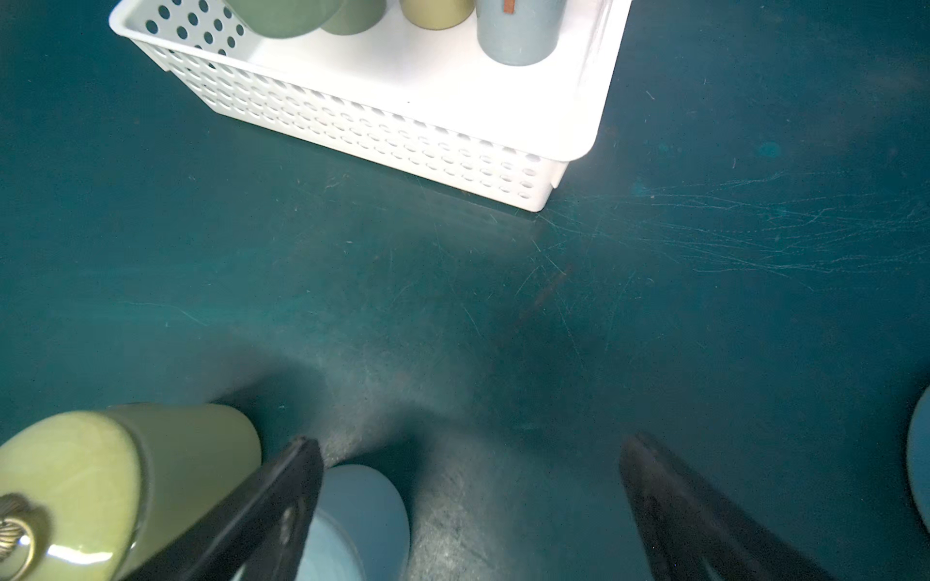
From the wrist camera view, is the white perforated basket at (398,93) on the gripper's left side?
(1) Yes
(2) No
1
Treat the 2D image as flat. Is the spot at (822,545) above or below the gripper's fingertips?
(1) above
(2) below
2
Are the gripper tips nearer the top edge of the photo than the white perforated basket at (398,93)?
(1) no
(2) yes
1
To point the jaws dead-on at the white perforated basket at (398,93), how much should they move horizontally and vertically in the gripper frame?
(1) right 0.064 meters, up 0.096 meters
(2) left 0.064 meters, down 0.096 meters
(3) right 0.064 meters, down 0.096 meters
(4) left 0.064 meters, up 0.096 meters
4
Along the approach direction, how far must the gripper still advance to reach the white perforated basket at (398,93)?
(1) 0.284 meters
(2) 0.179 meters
1
